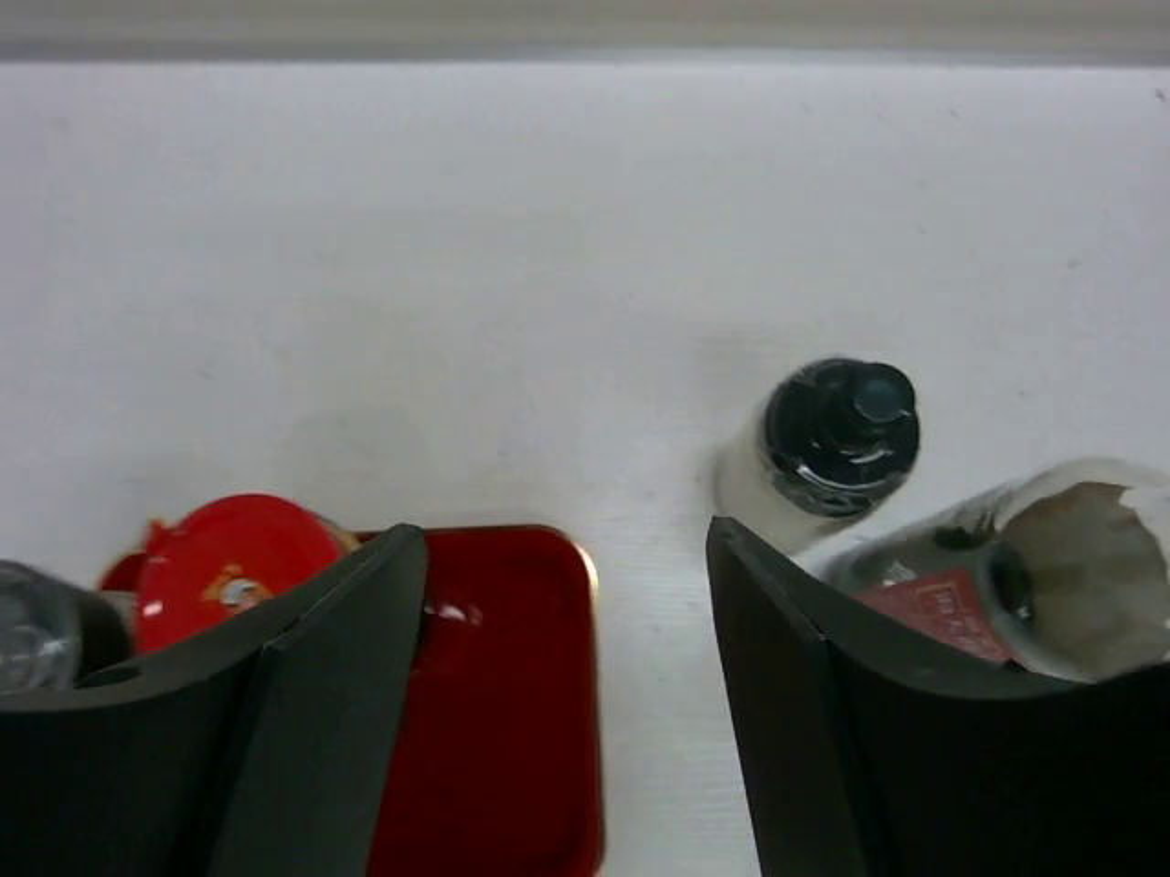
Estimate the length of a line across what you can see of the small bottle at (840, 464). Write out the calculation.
Actual size: about 5.7 cm
Endpoints: (761, 404), (884, 498)
Apparent size = sqrt((884 - 761)^2 + (498 - 404)^2) = 155 px
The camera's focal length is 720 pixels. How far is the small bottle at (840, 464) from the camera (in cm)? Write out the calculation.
Distance from the camera = focal length * actual size / apparent size = 720 * 5.7 / 155 = 26.5 cm
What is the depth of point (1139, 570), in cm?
18.7
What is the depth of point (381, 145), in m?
0.43
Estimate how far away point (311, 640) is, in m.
0.09
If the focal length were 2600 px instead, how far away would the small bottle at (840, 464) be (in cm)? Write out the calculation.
Distance from the camera = focal length * actual size / apparent size = 2600 * 5.7 / 155 = 95.6 cm
